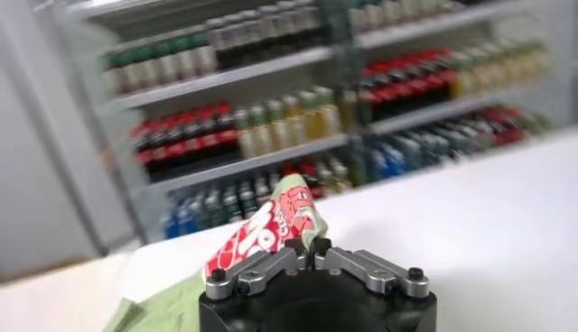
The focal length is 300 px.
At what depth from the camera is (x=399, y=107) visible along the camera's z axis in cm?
122.9

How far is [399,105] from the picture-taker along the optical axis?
4.036 feet

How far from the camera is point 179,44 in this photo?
1.063 meters

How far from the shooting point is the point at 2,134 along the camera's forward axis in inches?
52.71
